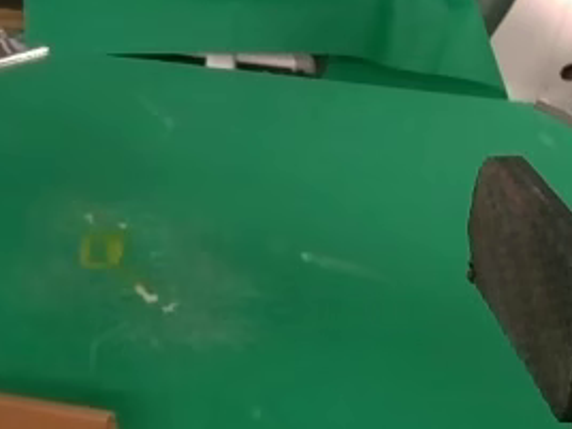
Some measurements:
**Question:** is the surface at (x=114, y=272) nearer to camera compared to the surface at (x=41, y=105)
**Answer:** Yes

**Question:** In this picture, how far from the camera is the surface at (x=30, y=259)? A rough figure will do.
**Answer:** Roughly 66 centimetres

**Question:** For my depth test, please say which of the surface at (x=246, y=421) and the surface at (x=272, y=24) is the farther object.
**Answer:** The surface at (x=272, y=24)

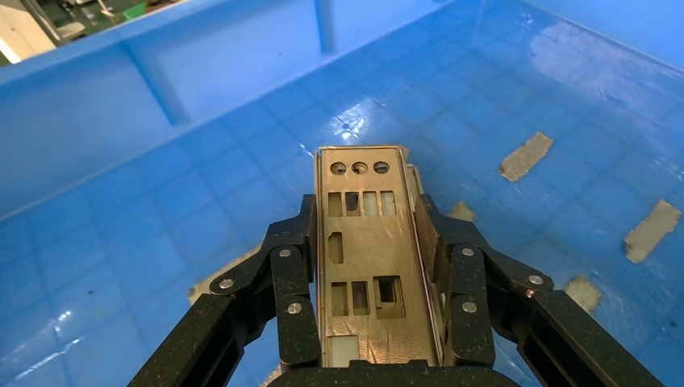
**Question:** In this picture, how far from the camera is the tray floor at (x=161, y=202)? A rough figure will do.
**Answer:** Roughly 19 centimetres

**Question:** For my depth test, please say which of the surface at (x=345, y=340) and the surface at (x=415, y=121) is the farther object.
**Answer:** The surface at (x=415, y=121)

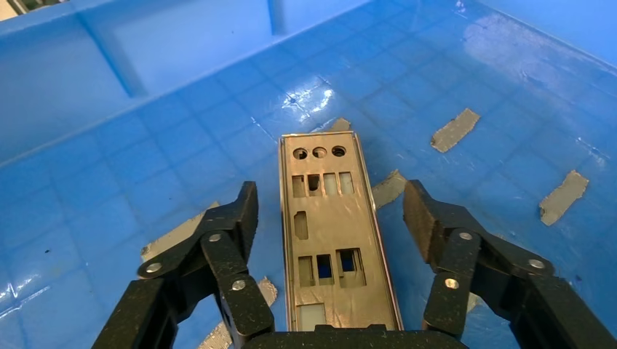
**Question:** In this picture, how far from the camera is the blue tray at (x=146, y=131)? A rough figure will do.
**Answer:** Roughly 20 centimetres

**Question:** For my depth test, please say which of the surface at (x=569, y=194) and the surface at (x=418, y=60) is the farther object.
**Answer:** The surface at (x=418, y=60)

